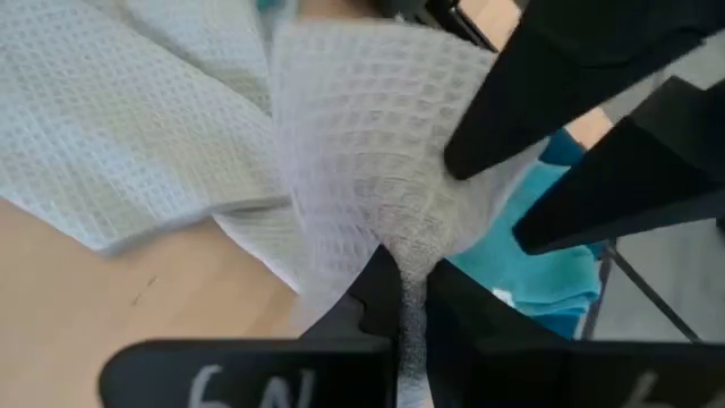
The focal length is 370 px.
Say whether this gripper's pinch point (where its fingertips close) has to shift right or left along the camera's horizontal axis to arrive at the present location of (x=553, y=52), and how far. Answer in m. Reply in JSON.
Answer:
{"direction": "right", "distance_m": 0.033}

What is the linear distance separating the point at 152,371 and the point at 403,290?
0.194ft

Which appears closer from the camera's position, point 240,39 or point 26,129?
point 26,129

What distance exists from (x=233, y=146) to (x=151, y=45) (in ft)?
0.304

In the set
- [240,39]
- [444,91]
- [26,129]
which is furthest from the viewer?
[240,39]

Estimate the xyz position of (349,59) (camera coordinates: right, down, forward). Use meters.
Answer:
(-0.004, -0.045, 0.117)

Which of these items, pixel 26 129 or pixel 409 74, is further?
pixel 26 129

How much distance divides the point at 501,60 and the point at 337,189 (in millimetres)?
57

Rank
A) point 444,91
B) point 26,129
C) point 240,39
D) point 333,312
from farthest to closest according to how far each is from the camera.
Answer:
point 240,39, point 26,129, point 444,91, point 333,312

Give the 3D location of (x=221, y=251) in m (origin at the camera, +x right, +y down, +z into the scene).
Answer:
(-0.107, 0.036, 0.279)

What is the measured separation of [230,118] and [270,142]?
3.5 centimetres

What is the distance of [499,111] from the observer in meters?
0.091

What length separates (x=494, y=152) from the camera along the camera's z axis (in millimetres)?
92

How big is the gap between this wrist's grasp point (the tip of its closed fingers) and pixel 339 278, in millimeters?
21

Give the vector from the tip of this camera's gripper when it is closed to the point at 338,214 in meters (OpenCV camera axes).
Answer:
(-0.018, -0.015, 0.004)

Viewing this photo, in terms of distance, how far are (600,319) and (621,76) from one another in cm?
215.0

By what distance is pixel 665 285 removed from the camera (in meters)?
2.113

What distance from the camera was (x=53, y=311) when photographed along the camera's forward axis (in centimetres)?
22.8

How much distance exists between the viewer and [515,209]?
0.372 m

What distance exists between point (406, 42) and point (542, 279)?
32.4 centimetres

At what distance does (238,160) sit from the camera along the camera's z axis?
29.0cm

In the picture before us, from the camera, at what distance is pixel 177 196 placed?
26.3cm

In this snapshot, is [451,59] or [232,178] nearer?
[451,59]

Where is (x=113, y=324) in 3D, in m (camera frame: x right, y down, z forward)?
(-0.163, 0.080, 0.240)

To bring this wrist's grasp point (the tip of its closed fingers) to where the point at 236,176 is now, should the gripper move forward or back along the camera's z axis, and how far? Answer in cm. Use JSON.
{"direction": "forward", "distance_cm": 17.7}

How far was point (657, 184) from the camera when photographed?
0.109 metres

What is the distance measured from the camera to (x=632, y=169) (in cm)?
11.6
